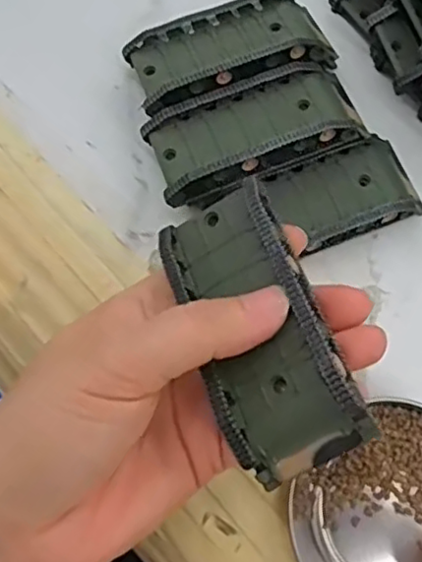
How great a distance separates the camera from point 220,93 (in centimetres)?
29.0

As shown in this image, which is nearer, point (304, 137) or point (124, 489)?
point (124, 489)

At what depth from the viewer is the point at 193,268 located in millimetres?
237

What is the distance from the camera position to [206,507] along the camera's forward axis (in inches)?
10.32

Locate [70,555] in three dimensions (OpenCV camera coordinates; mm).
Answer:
(-41, 80, 212)

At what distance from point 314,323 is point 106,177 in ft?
0.493

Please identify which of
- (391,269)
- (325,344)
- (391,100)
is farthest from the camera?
(391,100)

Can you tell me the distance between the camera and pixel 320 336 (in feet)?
0.661

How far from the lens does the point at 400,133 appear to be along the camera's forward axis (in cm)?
30.8

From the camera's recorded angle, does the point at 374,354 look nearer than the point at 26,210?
Yes

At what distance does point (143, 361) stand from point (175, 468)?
50mm

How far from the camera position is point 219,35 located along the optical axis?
301 mm

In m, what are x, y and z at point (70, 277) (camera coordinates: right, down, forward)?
(-0.061, -0.003, 0.292)

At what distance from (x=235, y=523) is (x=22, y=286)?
13.1 cm

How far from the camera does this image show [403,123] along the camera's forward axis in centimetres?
31.0

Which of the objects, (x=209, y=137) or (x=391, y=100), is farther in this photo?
(x=391, y=100)

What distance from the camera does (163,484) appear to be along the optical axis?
225 millimetres

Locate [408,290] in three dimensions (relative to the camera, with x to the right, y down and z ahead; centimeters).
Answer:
(9.0, 0.4, 28.5)

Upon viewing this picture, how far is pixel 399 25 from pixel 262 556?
0.797 feet

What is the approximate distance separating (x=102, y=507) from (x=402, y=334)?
14.1 cm

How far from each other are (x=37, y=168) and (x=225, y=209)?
12.1cm

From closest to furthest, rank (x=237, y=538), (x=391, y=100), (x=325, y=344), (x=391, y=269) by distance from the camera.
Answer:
(x=325, y=344)
(x=237, y=538)
(x=391, y=269)
(x=391, y=100)

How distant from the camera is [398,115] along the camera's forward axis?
12.33 inches
